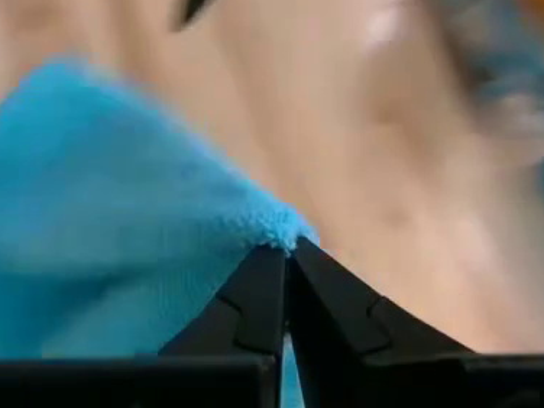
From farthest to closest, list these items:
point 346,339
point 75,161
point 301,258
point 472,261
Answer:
1. point 472,261
2. point 75,161
3. point 301,258
4. point 346,339

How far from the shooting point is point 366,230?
311 millimetres

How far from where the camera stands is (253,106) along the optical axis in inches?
12.15

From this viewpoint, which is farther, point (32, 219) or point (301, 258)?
point (32, 219)

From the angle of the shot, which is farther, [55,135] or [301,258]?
[55,135]

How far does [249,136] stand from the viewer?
301mm

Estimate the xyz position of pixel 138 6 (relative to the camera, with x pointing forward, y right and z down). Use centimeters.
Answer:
(30.0, -8.8, -13.0)

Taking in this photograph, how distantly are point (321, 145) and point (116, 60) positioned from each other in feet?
0.47

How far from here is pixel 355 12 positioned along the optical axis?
366 mm

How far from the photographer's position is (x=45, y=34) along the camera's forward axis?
0.27m

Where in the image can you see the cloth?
[99, 252]

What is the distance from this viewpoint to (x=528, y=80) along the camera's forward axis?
0.33m

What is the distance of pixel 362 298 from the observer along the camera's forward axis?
75 mm

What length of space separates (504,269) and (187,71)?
259 mm

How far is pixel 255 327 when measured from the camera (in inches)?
2.60

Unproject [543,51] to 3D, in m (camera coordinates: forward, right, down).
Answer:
(0.323, 0.185, -0.104)

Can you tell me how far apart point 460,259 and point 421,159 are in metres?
0.07

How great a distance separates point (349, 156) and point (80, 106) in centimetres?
17.5
